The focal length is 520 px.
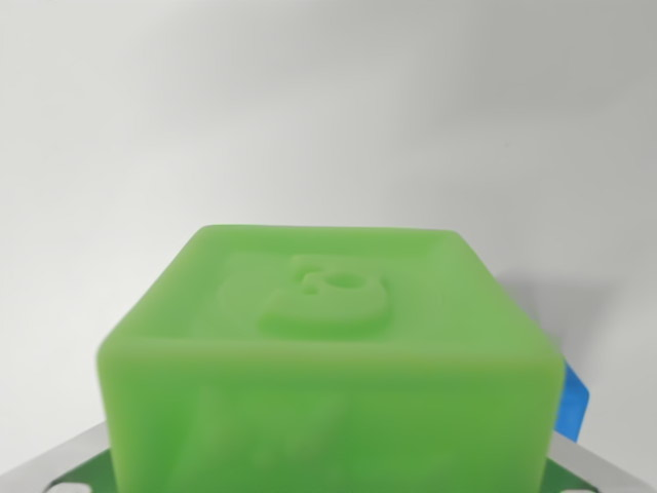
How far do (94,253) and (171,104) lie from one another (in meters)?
0.078

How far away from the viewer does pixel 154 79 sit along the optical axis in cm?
21.9

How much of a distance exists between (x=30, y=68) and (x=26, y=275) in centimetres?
9.3

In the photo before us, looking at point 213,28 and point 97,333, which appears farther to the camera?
point 97,333

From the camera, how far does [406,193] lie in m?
0.232

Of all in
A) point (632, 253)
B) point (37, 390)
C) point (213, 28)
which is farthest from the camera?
point (37, 390)

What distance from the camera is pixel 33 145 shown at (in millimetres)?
227

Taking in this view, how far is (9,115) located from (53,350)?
111 millimetres

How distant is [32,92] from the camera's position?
0.724 ft

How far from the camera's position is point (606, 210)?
0.767ft

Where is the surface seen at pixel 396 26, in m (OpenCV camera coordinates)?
(0.024, -0.090, 0.212)

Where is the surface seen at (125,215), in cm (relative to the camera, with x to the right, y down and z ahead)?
(-9.5, -1.5, 23.6)

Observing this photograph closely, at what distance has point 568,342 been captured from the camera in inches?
9.95

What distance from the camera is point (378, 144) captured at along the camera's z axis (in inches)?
8.88

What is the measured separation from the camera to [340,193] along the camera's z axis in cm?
23.2

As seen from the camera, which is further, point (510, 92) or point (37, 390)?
point (37, 390)

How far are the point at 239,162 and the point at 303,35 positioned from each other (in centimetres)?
5.9

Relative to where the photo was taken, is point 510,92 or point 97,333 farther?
point 97,333

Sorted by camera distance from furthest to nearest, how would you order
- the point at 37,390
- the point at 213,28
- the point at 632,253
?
the point at 37,390
the point at 632,253
the point at 213,28

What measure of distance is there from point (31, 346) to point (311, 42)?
7.70 inches

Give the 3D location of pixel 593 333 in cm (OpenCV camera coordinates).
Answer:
(12.3, 4.1, 25.1)

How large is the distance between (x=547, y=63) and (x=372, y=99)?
73 millimetres

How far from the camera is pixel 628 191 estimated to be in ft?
0.758
